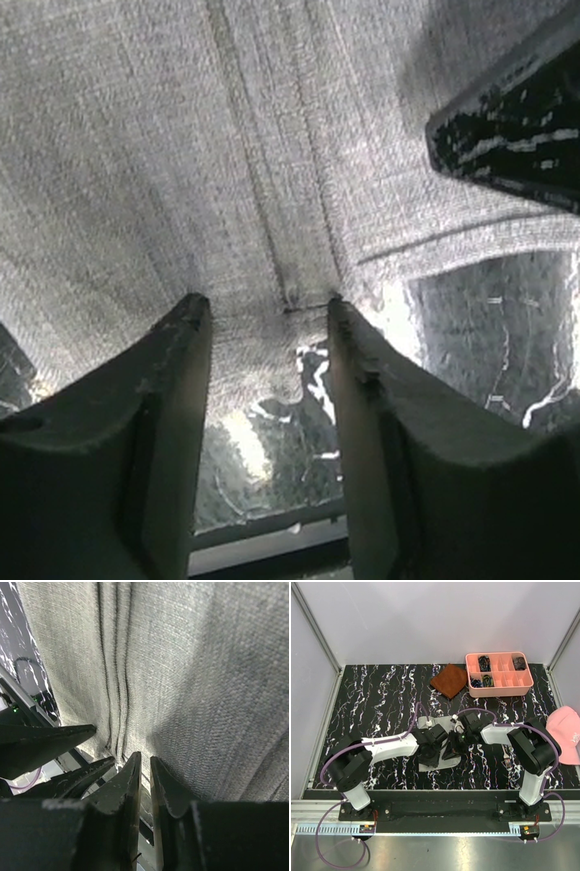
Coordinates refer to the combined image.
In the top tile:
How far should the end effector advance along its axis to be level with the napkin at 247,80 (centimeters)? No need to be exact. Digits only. 2
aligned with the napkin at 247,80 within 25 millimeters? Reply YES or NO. NO
